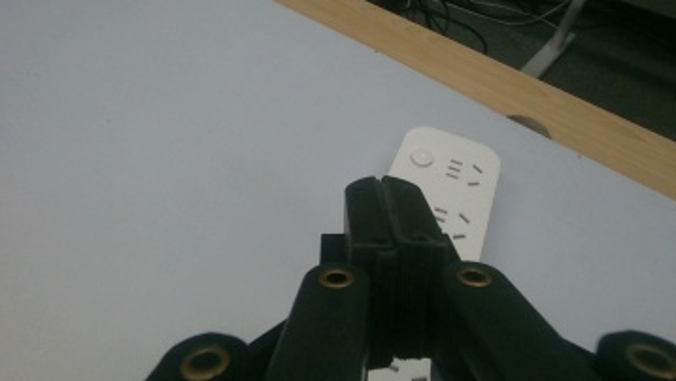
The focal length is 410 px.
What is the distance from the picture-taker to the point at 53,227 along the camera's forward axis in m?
0.256

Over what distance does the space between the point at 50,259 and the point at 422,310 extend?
0.823 feet

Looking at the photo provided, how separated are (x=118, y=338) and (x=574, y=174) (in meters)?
0.323

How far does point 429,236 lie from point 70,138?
311 millimetres

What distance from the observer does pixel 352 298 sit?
0.067m

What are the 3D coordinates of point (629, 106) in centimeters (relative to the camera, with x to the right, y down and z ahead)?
(87.3, -25.2, 122.6)

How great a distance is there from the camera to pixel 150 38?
372 millimetres

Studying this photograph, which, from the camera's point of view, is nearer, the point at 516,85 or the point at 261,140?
the point at 261,140

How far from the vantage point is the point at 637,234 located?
10.97 inches

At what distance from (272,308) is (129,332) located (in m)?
0.078

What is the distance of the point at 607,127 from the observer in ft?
1.196

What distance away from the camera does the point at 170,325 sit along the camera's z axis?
0.736 ft

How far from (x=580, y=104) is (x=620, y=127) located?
3.8cm

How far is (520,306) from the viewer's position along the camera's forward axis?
64 millimetres

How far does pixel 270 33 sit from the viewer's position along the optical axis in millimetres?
384

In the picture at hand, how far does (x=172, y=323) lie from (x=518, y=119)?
0.315 m

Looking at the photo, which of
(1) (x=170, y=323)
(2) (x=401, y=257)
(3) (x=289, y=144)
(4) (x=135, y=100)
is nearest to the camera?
(2) (x=401, y=257)

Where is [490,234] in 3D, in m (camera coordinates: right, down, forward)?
(0.100, 0.029, 0.272)

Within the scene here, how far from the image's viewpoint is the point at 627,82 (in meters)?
1.293

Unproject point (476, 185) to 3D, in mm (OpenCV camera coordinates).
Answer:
(86, -3, 256)

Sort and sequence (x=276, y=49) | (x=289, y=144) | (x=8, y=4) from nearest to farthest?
1. (x=289, y=144)
2. (x=276, y=49)
3. (x=8, y=4)

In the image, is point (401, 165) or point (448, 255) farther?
point (401, 165)

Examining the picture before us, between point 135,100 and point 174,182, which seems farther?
point 135,100
